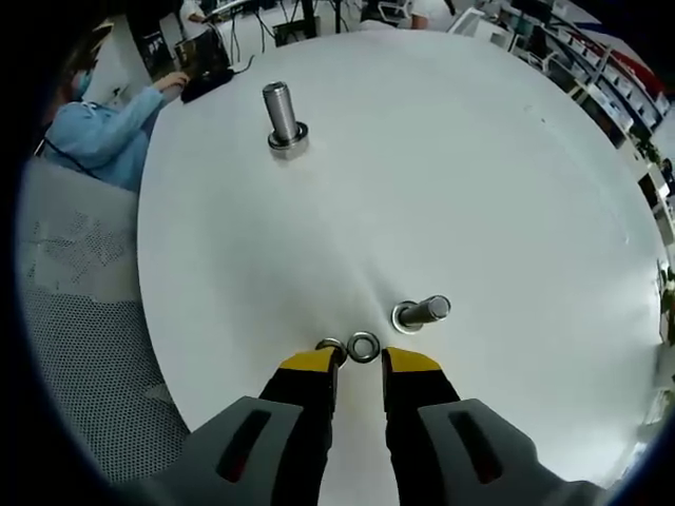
Please give distance of the spot at (208, 383) from the spot at (261, 108). Report lengths in mm. 290 millimetres
More than 140 millimetres between the camera and the spot at (261, 108)? True or false? True
Any idea how far the spot at (350, 356) is from the spot at (330, 170) (mm)? 139 millimetres
Tell me which of the spot at (350, 356) and the spot at (409, 363) sits nearer to the lens. The spot at (409, 363)
Under 70 millimetres from the camera, the spot at (309, 289)? True or false? False
Q: distance between the spot at (409, 363) and the spot at (539, 196) (mm)? 215 millimetres
Which of the spot at (539, 196) and the spot at (208, 383) is the camera farther from? The spot at (539, 196)
